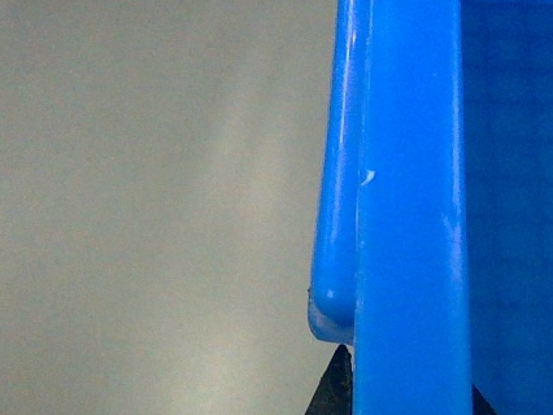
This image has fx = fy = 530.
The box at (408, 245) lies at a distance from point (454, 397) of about 0.8 in.
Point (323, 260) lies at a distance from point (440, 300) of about 0.8 in.
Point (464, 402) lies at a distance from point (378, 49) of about 2.0 in.
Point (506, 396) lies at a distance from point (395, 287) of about 7.5 in.
